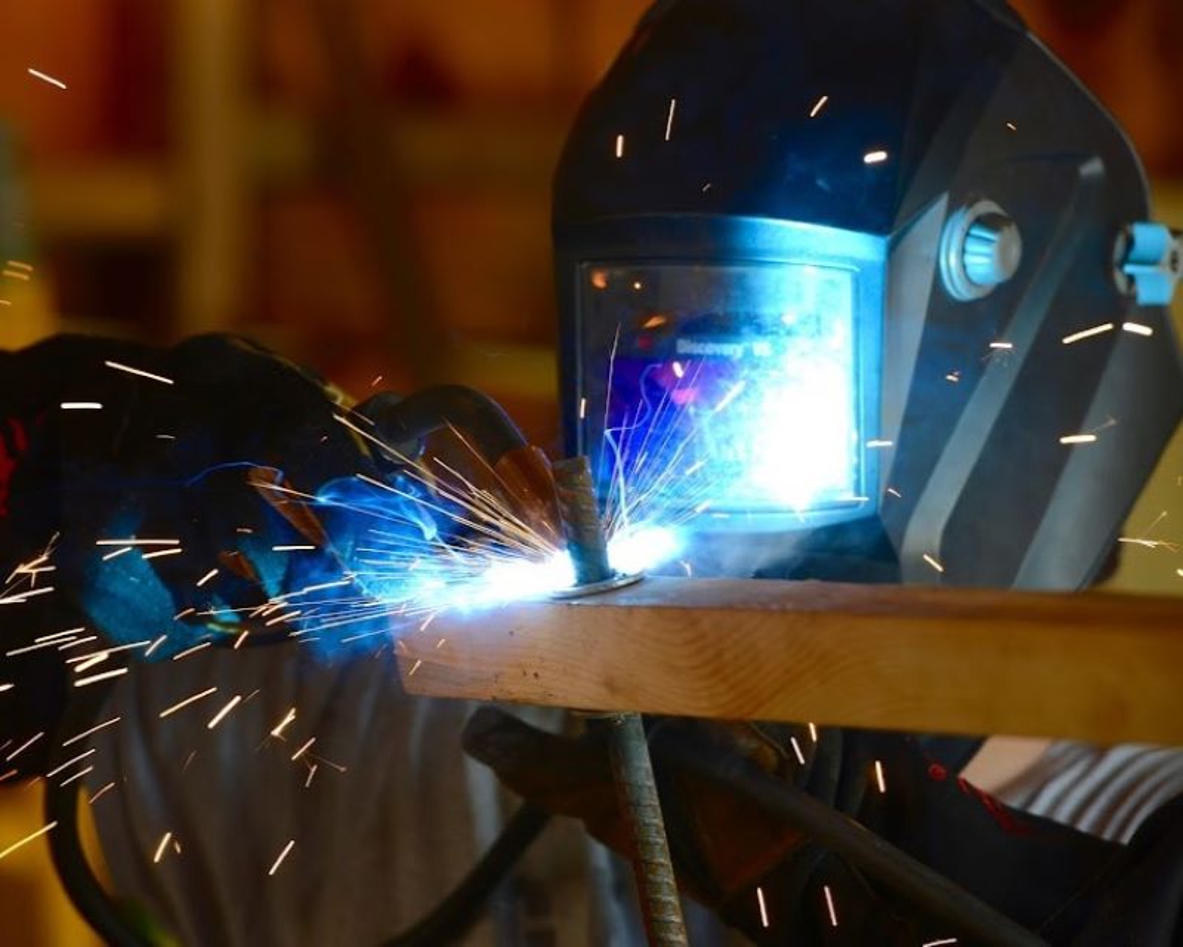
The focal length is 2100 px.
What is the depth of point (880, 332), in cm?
81.4
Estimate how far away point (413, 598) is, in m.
0.660
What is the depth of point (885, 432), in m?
0.822
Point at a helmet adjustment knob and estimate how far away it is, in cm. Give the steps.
Location: (979, 250)
Edges: (961, 299), (997, 204)
Span in the image = √((997 - 961)² + (299 - 204)²) = 102 px
Real span ≈ 4.0 cm
Depth = focal length × real span / span in the image = 2100 × 4.0 / 102 = 82.4 cm
